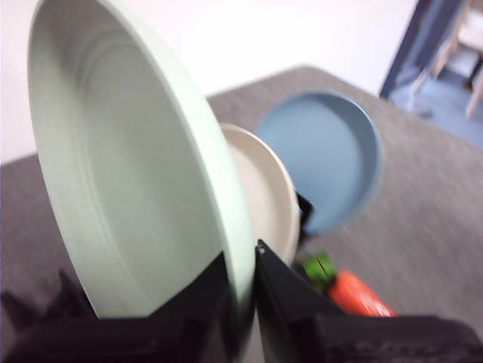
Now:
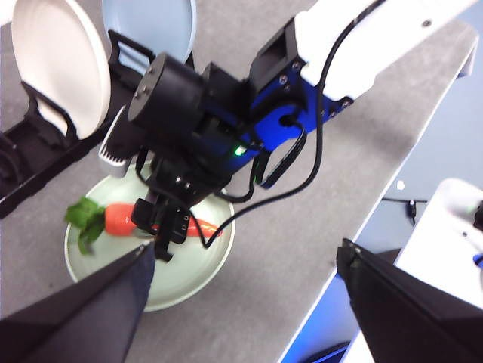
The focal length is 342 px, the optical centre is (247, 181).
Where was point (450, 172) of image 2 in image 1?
out of view
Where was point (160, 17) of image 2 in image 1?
[315, 168]
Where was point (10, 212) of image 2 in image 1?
out of view
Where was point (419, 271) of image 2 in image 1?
out of view
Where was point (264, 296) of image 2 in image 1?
out of view
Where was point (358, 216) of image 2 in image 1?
out of view
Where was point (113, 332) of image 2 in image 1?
on the gripper
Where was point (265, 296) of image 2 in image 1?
out of view
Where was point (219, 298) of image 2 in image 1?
out of view
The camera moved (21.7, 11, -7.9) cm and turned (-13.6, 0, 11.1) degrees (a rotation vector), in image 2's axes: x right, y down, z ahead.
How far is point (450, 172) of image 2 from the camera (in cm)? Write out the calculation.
Match in image 1: out of view, so can't triangulate
Estimated depth ≈ 134.5 cm
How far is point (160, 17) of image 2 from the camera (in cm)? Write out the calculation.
Match in image 1: (315, 168)
Lens distortion: small
Corrected for the turn = (315, 168) rotated by (13.6, 0, -11.1) degrees = (306, 71)
Shift in x = 306 − 160 = 146 px
Pixels from centre = 306 − 247 = 59 px
Depth = (focal length × move right − pixels from centre × move ahead) / shift = (342 × 21.7 − 59 × (-7.9)) / 146 = (7421.4 − (-466.1)) / 146 = 7887.5 / 146 = 54.0 cm
